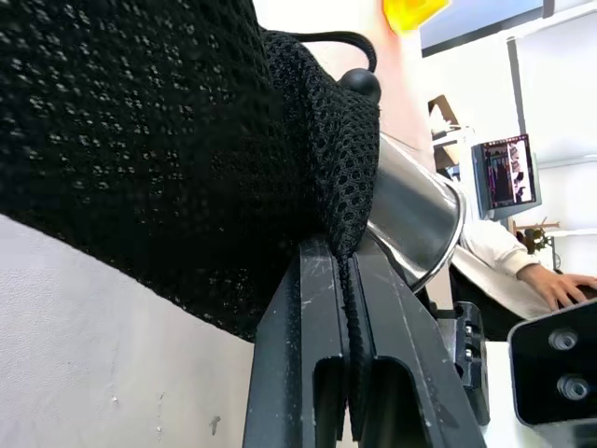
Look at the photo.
Could you estimate how far the spot at pixel (x=537, y=270) is from the camera? -> Approx. 92.5 centimeters
What distance separates the spot at pixel (x=113, y=112) from the black drawstring pouch at (x=140, y=140)? -> Approx. 0.6 centimeters
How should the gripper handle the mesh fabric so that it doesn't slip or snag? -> Keep a firm, steady pinch on the gathered fabric and move slowly so the mesh doesn't catch on anything.
Is the spot at pixel (x=162, y=359) further back in the scene than the black drawstring pouch at (x=140, y=140)? -> Yes
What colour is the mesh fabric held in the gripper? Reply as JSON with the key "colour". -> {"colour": "black"}
What's the distance to the spot at pixel (x=146, y=311) from the camera position? -> Approx. 16.9 centimeters
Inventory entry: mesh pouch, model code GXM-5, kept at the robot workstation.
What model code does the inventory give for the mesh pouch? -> The inventory gives the model code as GXM-5.
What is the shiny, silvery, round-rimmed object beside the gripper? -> It is a metal cup or similar open container.
